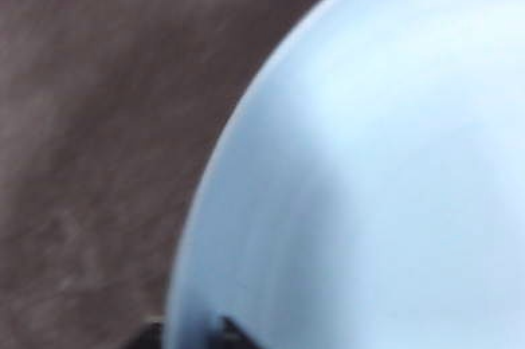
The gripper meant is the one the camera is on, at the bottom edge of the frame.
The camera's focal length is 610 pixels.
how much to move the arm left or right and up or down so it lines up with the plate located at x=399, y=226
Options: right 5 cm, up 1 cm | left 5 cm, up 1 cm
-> right 5 cm, up 1 cm
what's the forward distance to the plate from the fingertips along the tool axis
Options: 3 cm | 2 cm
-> 3 cm
